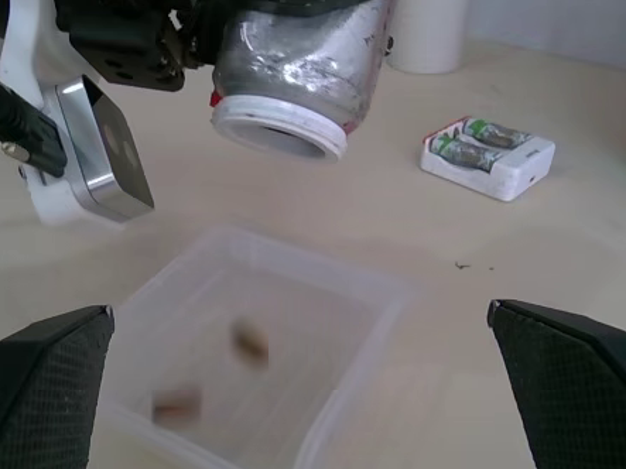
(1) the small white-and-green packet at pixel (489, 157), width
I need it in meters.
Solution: Roughly 0.088 meters
